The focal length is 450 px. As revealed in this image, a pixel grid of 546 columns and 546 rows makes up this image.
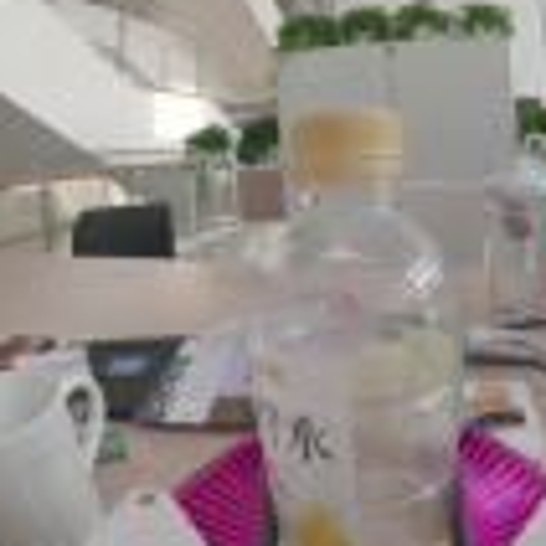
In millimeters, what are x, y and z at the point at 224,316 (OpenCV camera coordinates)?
(-68, 59, 613)

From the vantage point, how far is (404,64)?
8.552ft

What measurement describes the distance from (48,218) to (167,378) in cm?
413.0

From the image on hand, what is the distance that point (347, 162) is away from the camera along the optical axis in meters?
0.102

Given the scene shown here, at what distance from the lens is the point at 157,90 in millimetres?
5003

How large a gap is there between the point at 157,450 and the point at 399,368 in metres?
0.309

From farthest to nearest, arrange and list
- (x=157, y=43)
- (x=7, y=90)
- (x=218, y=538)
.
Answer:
(x=157, y=43) > (x=7, y=90) > (x=218, y=538)

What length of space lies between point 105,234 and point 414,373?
1664 mm

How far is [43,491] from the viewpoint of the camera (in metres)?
0.189

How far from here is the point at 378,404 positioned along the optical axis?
0.095m

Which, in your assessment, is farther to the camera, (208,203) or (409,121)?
(208,203)

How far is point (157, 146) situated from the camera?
4957mm

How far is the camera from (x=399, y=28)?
268.5 cm

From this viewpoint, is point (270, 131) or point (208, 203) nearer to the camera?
point (270, 131)

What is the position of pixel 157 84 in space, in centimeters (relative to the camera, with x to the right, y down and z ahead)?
(-149.3, -222.9, 503.8)

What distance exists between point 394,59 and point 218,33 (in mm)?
4286

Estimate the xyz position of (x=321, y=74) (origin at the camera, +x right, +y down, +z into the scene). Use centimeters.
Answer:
(29.0, -132.9, 281.8)

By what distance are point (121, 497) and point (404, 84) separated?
288.1 cm

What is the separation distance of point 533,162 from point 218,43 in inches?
260.68

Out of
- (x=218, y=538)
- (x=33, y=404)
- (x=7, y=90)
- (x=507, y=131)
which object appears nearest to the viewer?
(x=218, y=538)

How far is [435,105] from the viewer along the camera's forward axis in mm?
2598

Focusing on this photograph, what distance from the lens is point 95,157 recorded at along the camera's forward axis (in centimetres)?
417.4

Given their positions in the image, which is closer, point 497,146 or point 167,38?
point 497,146
